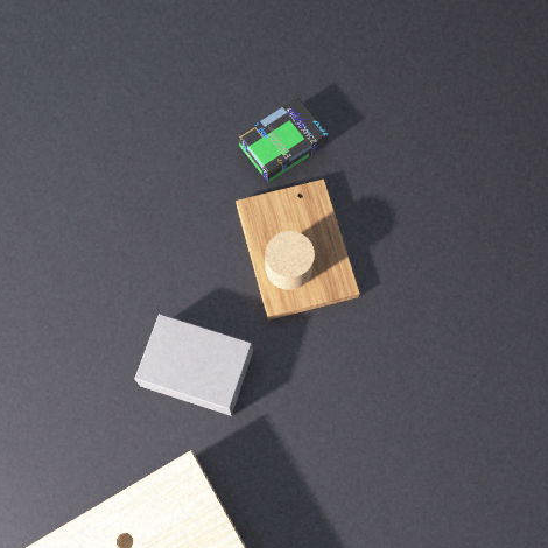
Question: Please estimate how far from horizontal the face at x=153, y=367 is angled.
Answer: ~0°.

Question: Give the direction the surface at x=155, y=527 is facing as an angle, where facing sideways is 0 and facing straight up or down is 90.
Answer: ~90°.

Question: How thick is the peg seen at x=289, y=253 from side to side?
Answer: ~1.4 inches.

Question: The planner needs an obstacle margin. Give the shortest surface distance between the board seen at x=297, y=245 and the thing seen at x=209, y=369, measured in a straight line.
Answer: ~1.0 inches.

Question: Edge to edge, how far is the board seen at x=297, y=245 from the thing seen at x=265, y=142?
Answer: ~0.5 inches.

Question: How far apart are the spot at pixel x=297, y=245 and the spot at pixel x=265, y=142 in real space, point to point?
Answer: ~3.8 inches.

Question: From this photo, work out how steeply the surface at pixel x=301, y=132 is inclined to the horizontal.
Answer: ~0°.

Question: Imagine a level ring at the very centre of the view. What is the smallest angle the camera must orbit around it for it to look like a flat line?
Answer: ~71°.

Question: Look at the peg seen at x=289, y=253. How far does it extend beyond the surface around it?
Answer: ~1.2 inches.

